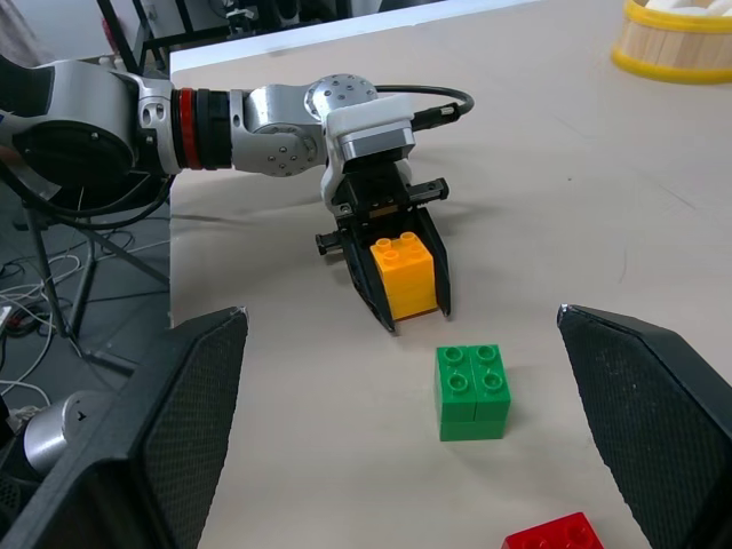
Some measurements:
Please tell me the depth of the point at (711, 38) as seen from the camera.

The camera is separated from the point at (711, 38) by 44.7 cm.

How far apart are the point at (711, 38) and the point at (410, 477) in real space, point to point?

Going straight from the point at (711, 38) to the point at (410, 477) covers 52.3 cm.

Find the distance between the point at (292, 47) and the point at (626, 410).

distance from the point at (292, 47) to the point at (626, 410) is roughly 71.2 cm

